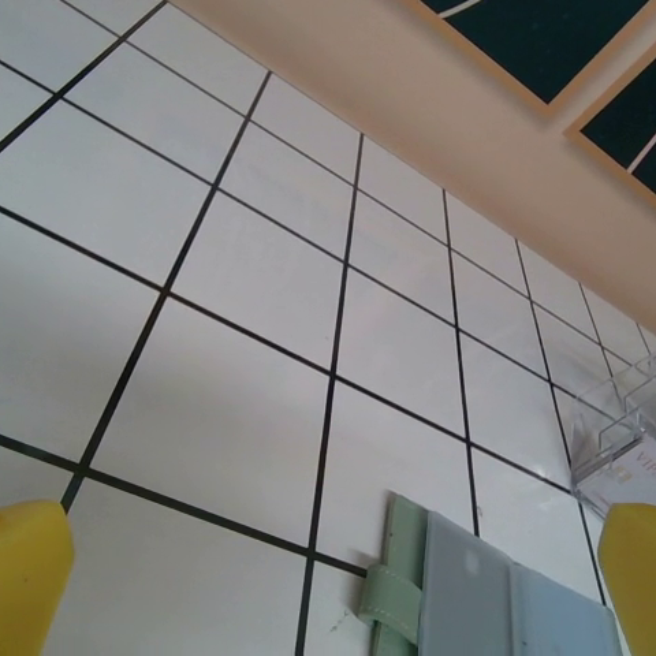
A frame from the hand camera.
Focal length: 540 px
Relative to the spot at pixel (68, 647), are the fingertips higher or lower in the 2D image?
Higher.
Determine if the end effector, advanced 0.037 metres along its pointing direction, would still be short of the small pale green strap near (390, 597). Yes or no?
Yes.
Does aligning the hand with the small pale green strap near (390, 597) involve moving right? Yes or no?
Yes.
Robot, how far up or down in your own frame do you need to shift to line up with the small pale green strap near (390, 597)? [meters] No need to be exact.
0.13 metres down.
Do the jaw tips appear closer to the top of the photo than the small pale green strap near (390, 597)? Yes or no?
Yes.
